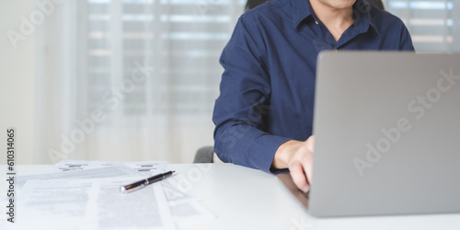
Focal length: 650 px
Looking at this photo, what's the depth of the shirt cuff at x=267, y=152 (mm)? 1410
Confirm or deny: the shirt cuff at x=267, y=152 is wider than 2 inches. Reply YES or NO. YES
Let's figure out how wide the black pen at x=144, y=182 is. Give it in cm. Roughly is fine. 1
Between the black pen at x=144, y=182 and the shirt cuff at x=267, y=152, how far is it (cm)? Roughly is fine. 29
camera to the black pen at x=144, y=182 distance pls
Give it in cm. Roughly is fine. 127
